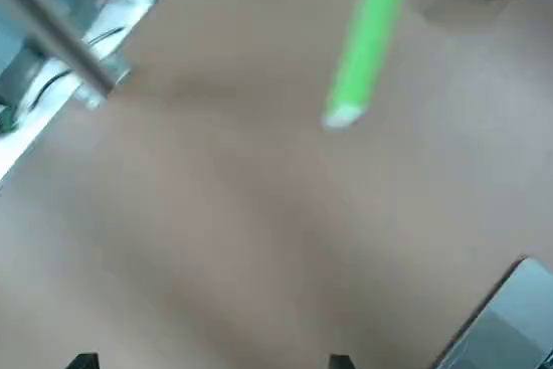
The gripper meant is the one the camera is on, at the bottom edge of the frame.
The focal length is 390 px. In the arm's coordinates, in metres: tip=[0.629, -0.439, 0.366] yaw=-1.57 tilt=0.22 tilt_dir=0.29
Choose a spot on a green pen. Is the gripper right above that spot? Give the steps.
Green pen: pixel (364, 50)
Spot straight below the gripper: (254, 296)
Error right in the image ≈ 0.077 m
Error up in the image ≈ 0.161 m
Image right, in the arm's axes = (cos(yaw), sin(yaw)) = (cos(-1.57), sin(-1.57)) = (0.001, -1.000)
Image up, in the arm's axes = (-sin(yaw), cos(yaw)) = (1.000, 0.001)
Move = error right × image right + error up × image up = 0.077 × (0.001, -1.000) + 0.161 × (1.000, 0.001) = (0.161, -0.077) m
Target = tip + move = (0.629, -0.439) + (0.161, -0.077) = (0.790, -0.516) m
Distance to move = √(0.161² + (-0.077)²) = 0.178 m
Lined up (within 0.02 m)? 0.178 ≥ 0.02, so no
